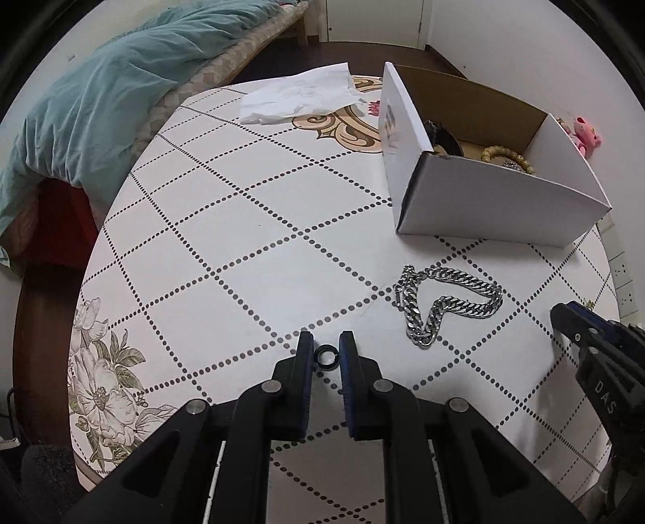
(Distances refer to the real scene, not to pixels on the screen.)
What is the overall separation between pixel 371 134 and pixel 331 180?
0.236 feet

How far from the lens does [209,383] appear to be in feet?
0.407

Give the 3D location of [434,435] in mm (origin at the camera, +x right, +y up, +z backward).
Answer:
(36, -52, -61)

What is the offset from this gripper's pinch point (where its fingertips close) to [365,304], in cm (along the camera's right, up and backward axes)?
(2.4, 1.7, -0.9)

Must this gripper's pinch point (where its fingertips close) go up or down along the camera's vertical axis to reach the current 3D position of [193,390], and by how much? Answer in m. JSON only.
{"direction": "down", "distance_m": 0.035}

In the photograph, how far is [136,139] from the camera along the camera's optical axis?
22.3cm

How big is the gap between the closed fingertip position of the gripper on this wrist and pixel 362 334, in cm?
2.2

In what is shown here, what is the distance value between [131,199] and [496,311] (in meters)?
0.328

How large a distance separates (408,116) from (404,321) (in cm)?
11.2

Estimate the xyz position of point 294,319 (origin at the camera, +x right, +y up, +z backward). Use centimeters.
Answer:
(-1.6, -2.6, -13.8)

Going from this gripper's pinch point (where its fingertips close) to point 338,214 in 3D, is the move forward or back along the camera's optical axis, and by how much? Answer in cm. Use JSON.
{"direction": "forward", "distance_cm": 3.3}

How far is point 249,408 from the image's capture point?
0.200 feet

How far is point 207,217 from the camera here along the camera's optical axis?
168 mm

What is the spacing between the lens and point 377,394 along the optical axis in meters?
0.074

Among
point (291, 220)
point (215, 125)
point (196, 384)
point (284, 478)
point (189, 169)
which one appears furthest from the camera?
point (215, 125)

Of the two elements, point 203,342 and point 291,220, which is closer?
point 203,342

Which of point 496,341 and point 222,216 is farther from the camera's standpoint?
point 222,216

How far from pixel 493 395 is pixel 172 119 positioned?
0.438m

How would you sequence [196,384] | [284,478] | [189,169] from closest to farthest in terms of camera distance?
[284,478]
[196,384]
[189,169]

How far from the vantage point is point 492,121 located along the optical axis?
0.162 metres

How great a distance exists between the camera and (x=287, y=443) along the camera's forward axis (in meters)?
0.111

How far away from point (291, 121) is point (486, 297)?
228 mm

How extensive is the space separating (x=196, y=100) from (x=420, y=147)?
13.43 inches

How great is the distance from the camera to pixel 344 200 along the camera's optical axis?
16.8 cm

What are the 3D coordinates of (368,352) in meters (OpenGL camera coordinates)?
(0.024, -0.043, -0.129)

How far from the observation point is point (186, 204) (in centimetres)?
17.5

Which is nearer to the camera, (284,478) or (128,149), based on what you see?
(284,478)
